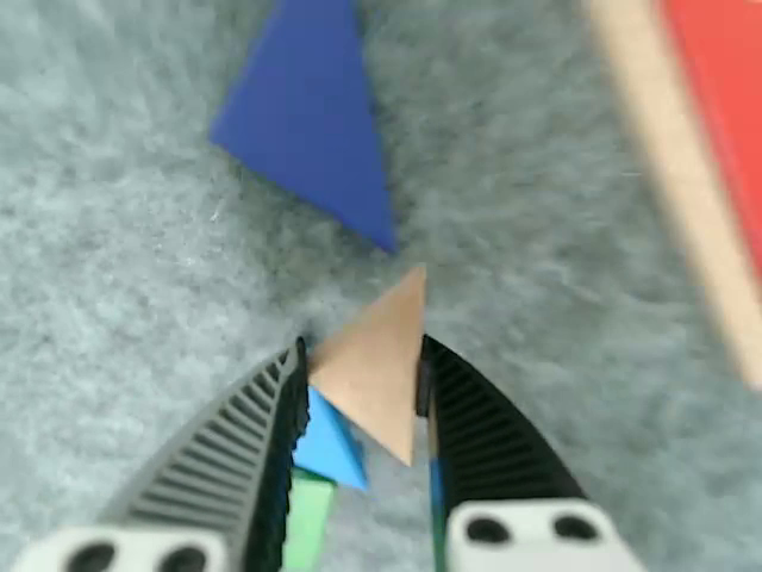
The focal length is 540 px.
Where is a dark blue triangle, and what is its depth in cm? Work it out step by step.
Location: (316, 120)
Endpoints: (219, 145), (373, 119)
Size in pixels = sqrt((373 - 219)^2 + (145 - 119)^2) = 156 px
True size: about 3.3 cm
Distance = focal length * true size / size in pixels = 540 * 3.3 / 156 = 11.4 cm
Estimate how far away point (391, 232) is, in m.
0.13
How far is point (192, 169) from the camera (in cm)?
12.9
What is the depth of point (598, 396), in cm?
15.2
